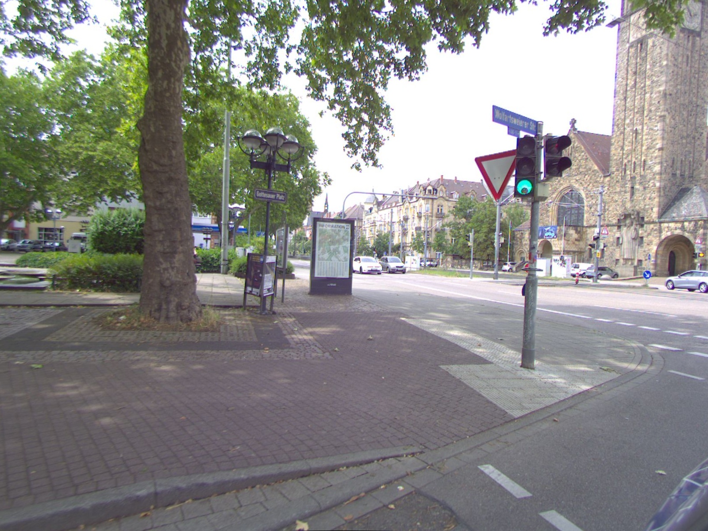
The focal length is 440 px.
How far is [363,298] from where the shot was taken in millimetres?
13036

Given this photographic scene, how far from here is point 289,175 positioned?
48.3 meters

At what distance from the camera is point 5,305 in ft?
28.5

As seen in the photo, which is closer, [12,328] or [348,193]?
[12,328]

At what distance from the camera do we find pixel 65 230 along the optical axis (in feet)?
204

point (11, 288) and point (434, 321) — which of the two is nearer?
point (434, 321)

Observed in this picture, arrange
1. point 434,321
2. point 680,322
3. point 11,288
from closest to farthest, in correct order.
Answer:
point 434,321
point 11,288
point 680,322

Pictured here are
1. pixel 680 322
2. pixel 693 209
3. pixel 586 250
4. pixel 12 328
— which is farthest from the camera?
pixel 586 250

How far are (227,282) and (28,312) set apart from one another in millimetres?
8729

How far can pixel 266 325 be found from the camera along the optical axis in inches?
327

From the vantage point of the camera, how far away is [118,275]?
1143 cm

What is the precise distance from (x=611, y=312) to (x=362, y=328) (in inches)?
377

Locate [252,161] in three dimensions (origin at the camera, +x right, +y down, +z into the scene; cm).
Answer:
(-221, -217, 951)

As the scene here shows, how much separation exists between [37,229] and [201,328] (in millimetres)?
68684

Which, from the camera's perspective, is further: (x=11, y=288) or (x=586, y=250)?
(x=586, y=250)

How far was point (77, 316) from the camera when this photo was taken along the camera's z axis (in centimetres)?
789

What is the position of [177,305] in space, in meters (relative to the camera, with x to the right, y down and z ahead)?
(-3.12, 0.68, 7.70)

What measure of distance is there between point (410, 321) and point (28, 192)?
57.1m

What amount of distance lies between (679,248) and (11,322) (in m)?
64.4

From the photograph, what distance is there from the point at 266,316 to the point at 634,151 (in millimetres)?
60422

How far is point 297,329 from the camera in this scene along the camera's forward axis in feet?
26.3

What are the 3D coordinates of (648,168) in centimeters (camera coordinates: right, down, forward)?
(3533, -1120, 5349)

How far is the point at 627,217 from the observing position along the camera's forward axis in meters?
55.6
